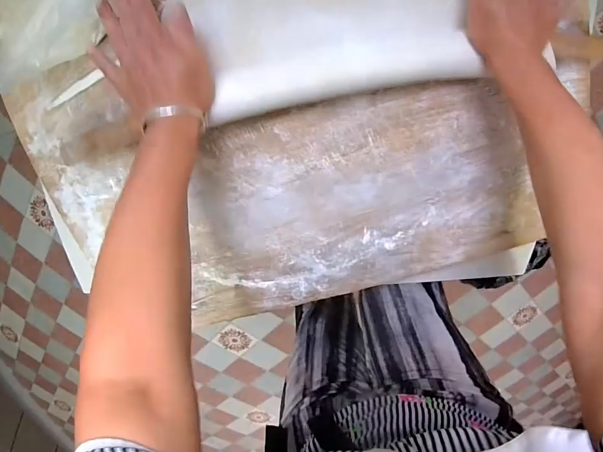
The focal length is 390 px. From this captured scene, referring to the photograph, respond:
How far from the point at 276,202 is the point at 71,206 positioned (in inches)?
11.40

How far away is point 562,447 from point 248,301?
18.02 inches

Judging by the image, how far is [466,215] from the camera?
0.482 m

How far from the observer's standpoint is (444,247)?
513 mm

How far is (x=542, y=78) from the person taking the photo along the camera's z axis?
0.875 feet

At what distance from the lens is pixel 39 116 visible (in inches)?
15.59

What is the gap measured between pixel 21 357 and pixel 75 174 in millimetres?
1620

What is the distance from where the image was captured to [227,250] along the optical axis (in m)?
0.508

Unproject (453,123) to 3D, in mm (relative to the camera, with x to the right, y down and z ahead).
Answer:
(174, -122, 415)

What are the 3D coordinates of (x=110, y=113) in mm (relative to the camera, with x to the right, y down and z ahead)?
(-229, -132, 401)

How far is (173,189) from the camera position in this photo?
302mm

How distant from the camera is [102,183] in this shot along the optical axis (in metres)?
0.458

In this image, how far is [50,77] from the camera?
1.215 feet

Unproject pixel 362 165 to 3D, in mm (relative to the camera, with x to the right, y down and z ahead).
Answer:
(71, -71, 446)

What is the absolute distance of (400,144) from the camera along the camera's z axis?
431mm
